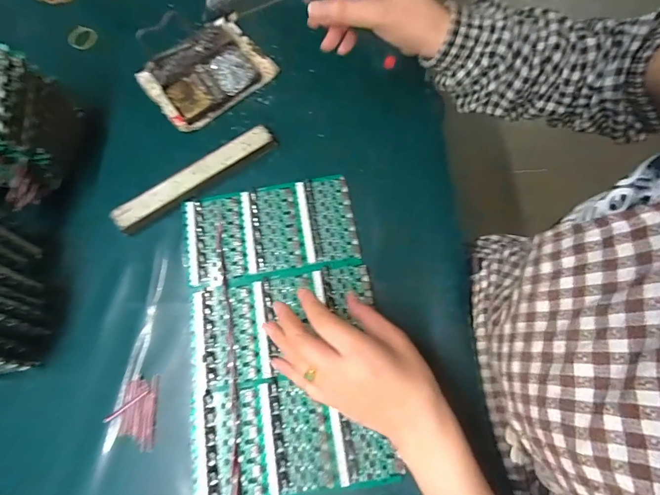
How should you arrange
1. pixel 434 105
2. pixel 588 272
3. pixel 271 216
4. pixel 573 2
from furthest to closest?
pixel 573 2
pixel 434 105
pixel 271 216
pixel 588 272

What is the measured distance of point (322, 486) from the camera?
327mm

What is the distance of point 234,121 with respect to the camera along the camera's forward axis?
45.9cm

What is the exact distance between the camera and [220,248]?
0.405m

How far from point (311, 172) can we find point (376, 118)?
0.346ft

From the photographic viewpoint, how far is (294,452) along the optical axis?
33.8cm

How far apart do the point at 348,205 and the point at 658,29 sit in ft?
1.010

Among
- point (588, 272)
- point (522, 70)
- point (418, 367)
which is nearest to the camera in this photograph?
point (588, 272)

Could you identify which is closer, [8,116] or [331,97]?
[8,116]

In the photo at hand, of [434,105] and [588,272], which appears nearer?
[588,272]

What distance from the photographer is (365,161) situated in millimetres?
434

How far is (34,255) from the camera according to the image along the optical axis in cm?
40.0

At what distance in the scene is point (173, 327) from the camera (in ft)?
1.319

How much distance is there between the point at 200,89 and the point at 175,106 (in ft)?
0.127

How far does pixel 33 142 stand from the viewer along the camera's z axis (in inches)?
15.15

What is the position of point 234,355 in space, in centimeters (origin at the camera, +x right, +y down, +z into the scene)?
(-9.5, 10.8, 36.8)

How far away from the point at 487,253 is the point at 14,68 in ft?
1.759

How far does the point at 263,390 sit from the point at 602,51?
16.93 inches

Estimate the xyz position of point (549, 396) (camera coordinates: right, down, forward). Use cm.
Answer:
(13.3, 9.1, 22.3)

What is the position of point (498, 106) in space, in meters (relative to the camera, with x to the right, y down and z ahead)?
(0.173, -0.145, 0.378)

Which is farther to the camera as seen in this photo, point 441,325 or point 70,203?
point 70,203

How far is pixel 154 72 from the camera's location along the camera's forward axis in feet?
1.496
